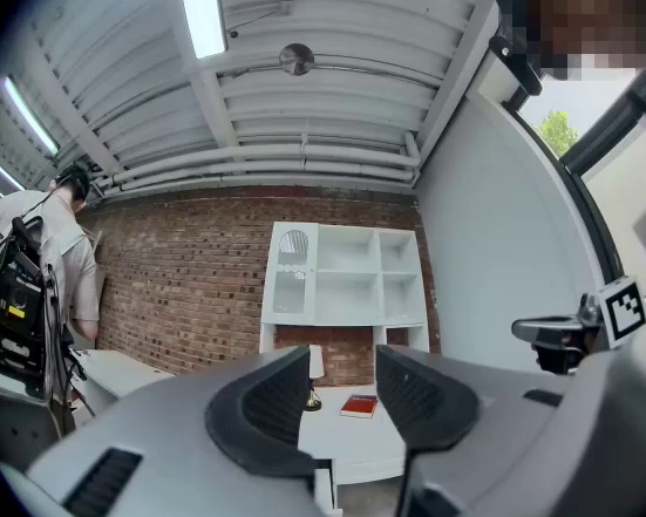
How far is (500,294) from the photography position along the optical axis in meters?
0.72

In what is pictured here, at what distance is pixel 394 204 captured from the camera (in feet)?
5.46

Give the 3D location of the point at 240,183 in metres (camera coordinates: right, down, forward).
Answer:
(-0.862, -0.772, 1.705)

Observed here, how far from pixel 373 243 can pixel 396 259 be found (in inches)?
12.45

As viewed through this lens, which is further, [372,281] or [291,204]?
[291,204]

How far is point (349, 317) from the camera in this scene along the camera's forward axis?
1.21m

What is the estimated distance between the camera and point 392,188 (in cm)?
170.1

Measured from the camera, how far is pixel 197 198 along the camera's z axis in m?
1.66

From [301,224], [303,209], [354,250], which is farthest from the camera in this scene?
[303,209]

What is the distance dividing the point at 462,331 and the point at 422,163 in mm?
1552

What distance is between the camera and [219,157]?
1.31 metres

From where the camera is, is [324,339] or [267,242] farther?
[267,242]

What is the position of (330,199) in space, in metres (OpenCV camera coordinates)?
(0.061, -0.565, 1.657)

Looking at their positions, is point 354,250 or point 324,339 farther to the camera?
point 354,250

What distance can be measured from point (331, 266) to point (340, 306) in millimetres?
306

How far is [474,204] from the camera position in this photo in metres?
0.93

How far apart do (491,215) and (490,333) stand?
28.98 inches

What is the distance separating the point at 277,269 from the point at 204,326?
82.6 cm

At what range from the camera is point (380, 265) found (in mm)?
1103

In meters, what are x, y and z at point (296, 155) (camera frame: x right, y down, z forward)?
(-0.256, -0.922, 1.462)

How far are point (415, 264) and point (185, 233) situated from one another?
202.9 cm

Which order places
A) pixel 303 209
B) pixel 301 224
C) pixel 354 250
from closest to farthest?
pixel 301 224, pixel 354 250, pixel 303 209

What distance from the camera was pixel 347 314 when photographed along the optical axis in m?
1.22
